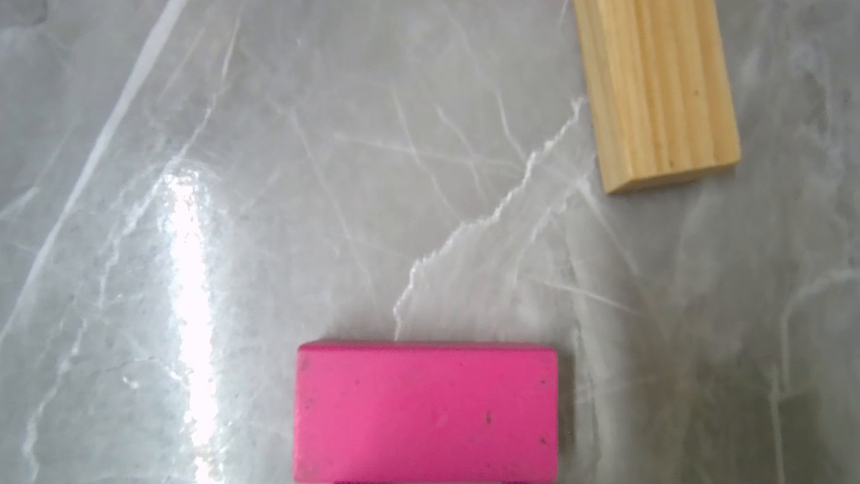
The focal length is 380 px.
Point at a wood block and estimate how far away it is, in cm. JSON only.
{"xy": [666, 130], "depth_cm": 9.1}
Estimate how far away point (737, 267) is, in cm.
10.5
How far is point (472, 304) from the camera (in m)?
0.101
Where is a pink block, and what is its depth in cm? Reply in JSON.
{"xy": [421, 412], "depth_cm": 8.5}
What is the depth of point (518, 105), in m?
0.104
